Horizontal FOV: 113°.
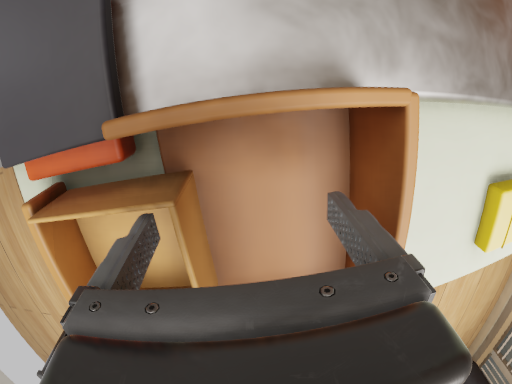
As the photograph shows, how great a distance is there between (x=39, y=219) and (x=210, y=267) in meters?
0.15

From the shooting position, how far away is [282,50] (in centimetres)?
16.2

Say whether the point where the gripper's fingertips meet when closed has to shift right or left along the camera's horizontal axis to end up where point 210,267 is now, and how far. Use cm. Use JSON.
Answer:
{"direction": "left", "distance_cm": 3.1}

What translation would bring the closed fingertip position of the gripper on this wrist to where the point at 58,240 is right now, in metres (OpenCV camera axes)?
(-0.164, 0.027, 0.017)

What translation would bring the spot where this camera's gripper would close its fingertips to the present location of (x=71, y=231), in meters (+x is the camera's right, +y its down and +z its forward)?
(-0.164, 0.022, 0.038)

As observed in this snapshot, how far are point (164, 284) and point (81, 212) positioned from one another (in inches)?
5.01

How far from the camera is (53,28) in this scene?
11.6 centimetres

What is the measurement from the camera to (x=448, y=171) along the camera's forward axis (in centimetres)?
22.5

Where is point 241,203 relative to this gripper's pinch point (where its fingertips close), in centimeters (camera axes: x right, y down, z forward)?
(-0.3, -0.6, 5.5)

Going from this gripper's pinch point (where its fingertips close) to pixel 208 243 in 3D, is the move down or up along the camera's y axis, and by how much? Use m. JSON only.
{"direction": "down", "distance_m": 0.031}

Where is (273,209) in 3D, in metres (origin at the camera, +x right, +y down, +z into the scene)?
(0.015, 0.015, 0.221)

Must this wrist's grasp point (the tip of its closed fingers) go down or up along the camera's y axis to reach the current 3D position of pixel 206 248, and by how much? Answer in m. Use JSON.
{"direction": "down", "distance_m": 0.033}

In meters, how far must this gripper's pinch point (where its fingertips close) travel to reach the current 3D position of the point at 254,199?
0.06

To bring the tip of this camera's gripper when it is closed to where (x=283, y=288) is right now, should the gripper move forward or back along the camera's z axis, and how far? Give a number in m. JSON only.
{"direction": "back", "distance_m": 0.092}

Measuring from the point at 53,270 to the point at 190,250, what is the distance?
135mm

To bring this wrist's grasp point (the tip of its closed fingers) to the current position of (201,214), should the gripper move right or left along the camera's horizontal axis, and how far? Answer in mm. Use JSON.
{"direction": "left", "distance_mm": 37}

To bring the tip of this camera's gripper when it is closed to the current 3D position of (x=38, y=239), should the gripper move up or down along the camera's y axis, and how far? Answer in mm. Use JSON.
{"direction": "down", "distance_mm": 23}

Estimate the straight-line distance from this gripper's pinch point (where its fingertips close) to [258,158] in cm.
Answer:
6.0

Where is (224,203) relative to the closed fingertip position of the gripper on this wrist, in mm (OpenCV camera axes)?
(-17, -6, 54)

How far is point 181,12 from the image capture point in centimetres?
14.7
